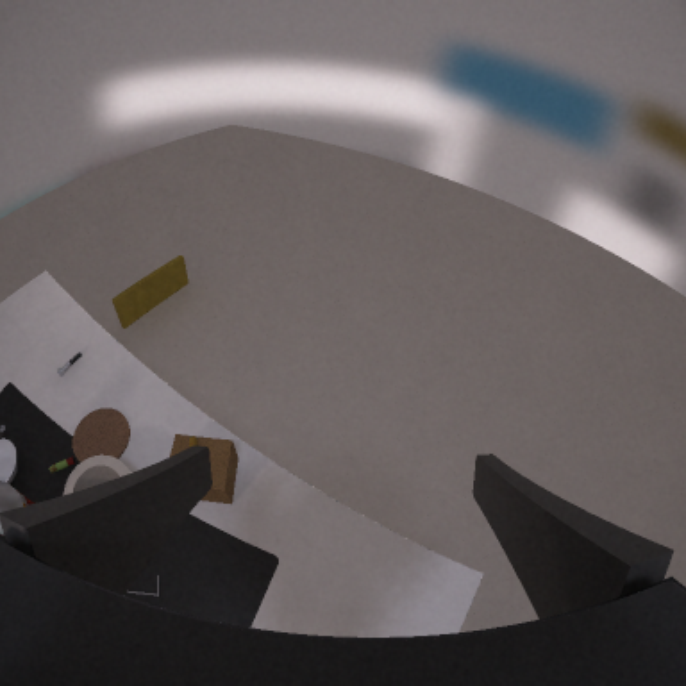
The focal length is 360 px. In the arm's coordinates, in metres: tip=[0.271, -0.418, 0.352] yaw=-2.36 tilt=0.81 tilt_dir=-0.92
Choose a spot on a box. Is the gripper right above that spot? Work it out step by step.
Box: at (220, 465)
Where the gripper would land if it went straight down: (320, 580)
Error right in the picture ≈ -0.126 m
Error up in the picture ≈ 0.112 m
Picture right, in the arm's axes = (cos(yaw), sin(yaw)) = (cos(-2.36), sin(-2.36)) = (-0.710, -0.704)
Picture up, in the arm's axes = (-sin(yaw), cos(yaw)) = (0.704, -0.710)
Move = error right × picture right + error up × picture up = -0.126 × (-0.710, -0.704) + 0.112 × (0.704, -0.710) = (0.168, 0.009) m
New position = tip + move = (0.271, -0.418) + (0.168, 0.009) = (0.439, -0.409) m
Distance to move = √(0.168² + 0.009²) = 0.168 m
Lined up (within 0.02 m)? 0.168 ≥ 0.02, so no
